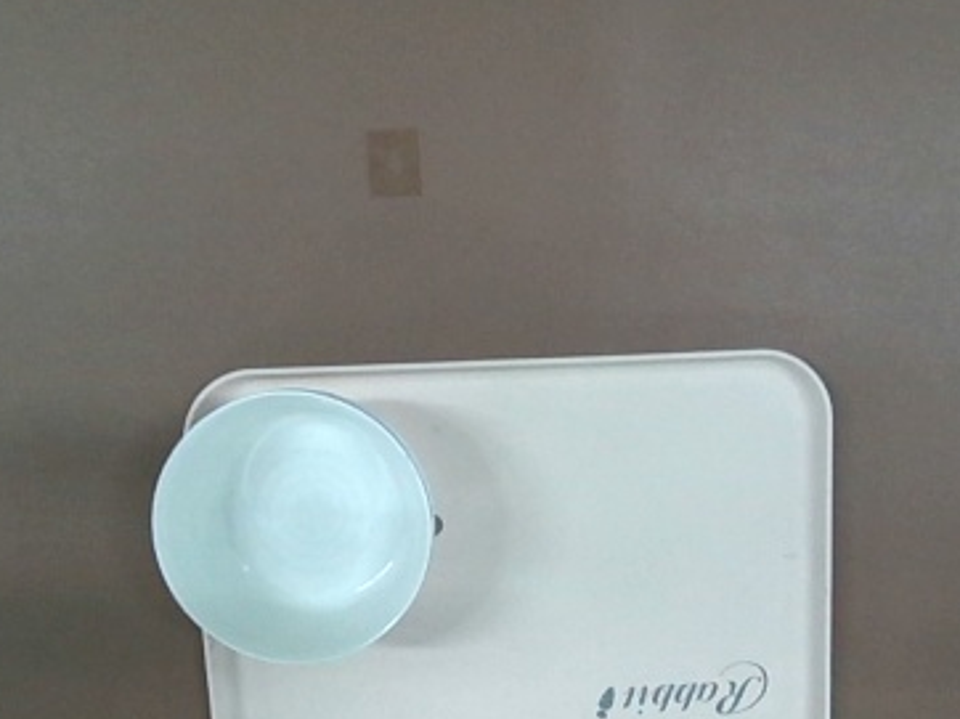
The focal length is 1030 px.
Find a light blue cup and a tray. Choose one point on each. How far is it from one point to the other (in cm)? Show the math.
Light blue cup: at (293, 502), depth ≈ 48.1 cm
Tray: at (616, 632), depth ≈ 51.3 cm
Offset across the image ≈ 16.6 cm
Depth offset = 51.3 - 48.1 = 3.2 cm
Total distance = sqrt(offset across the image^2 + depth offset^2) = sqrt(16.6^2 + 3.2^2) = 16.9 cm
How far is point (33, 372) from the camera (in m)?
0.48
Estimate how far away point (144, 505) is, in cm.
49.4
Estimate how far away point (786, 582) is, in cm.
51.1
